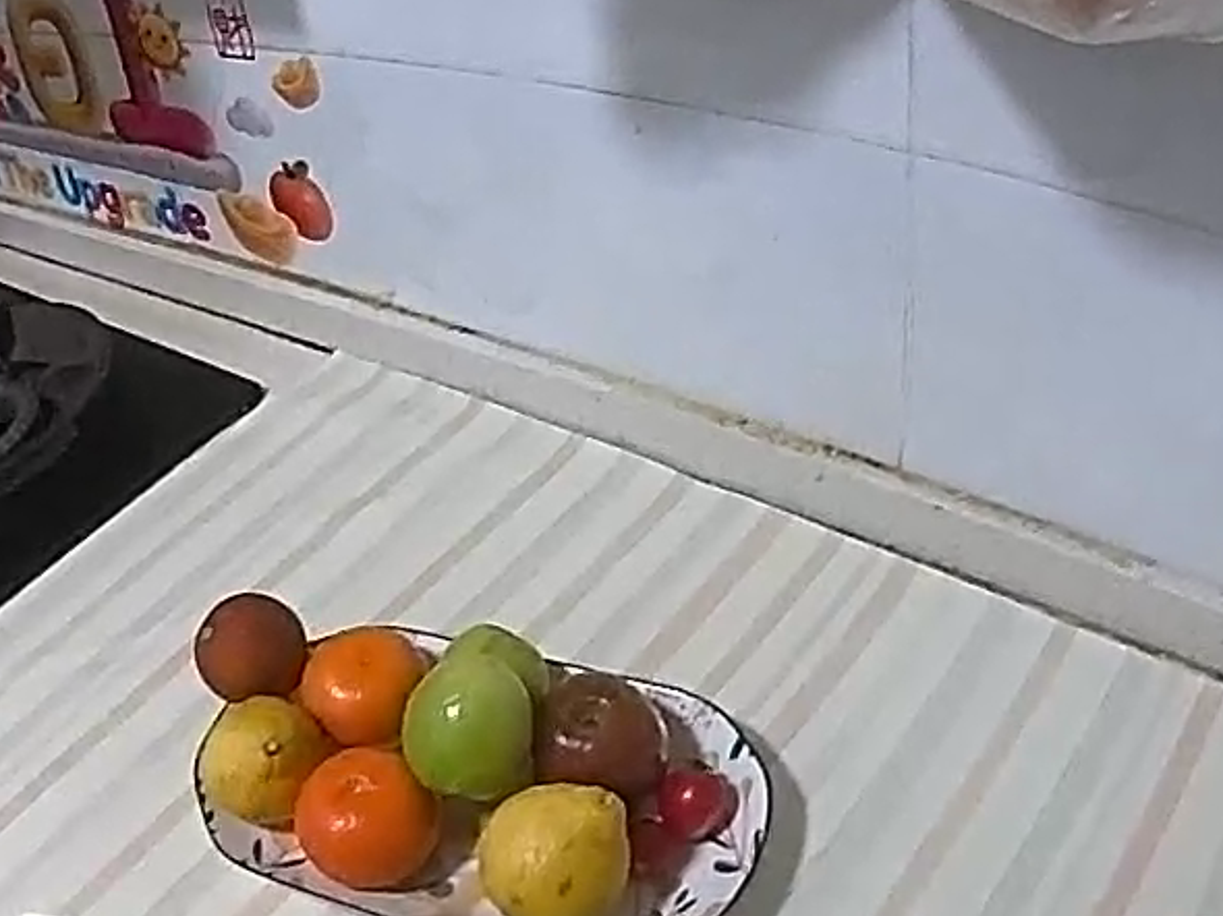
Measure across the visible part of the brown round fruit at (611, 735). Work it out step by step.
Real size ~ 5.6 cm
Opposite edges: (537, 721), (665, 746)
Size in the image = sqrt((665 - 537)**2 + (746 - 721)**2) = 130 px
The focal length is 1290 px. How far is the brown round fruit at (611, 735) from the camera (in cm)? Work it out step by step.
Depth = focal length * real size / size in the image = 1290 * 5.6 / 130 = 55.6 cm
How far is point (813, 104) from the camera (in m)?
0.56
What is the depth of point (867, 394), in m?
0.65
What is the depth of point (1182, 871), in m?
0.53
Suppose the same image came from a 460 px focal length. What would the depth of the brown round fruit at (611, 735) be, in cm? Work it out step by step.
Depth = focal length * real size / size in the image = 460 * 5.6 / 130 = 19.8 cm
